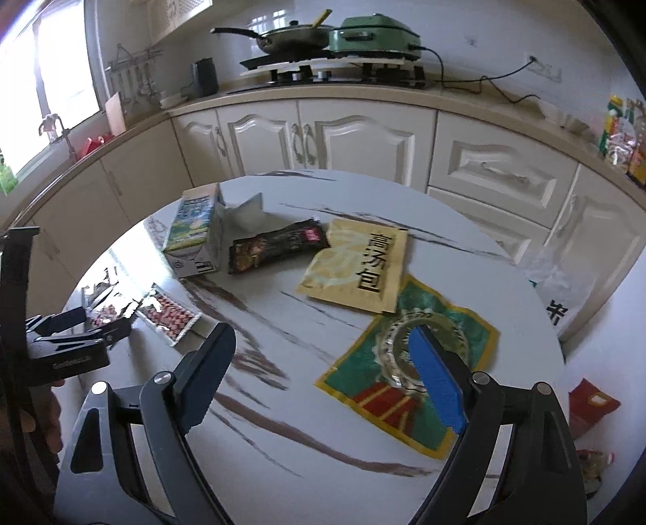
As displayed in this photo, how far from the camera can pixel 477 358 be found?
0.142 meters

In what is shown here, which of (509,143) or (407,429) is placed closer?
(407,429)

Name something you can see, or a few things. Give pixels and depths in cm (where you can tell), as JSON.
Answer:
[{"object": "dark wrapper", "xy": [274, 246], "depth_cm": 23.1}, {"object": "yellow soup packet", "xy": [355, 270], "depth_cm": 20.5}, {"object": "red packet", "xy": [594, 404]}, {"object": "white plastic bag", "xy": [561, 291]}, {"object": "green cooker", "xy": [375, 36]}, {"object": "green packet", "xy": [363, 368], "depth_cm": 14.8}]

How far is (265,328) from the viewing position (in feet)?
0.588

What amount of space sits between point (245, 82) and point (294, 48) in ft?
2.347

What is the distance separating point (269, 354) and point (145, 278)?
0.172 meters

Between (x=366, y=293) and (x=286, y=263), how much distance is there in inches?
3.06

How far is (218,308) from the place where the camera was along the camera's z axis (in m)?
0.194

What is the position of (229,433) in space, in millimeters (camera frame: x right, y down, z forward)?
(-58, 110, 124)

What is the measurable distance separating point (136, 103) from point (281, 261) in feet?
6.028

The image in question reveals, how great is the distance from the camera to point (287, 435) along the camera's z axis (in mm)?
124

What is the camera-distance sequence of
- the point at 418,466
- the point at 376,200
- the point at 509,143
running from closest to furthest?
the point at 418,466, the point at 376,200, the point at 509,143

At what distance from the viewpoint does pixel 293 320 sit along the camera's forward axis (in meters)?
0.183

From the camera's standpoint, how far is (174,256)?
202 millimetres

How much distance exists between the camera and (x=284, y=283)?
0.684ft

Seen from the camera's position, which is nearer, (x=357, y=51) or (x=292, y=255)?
(x=292, y=255)

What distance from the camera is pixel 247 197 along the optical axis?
31.4 cm

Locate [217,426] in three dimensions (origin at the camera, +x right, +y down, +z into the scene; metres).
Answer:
(-0.067, 0.108, 0.127)
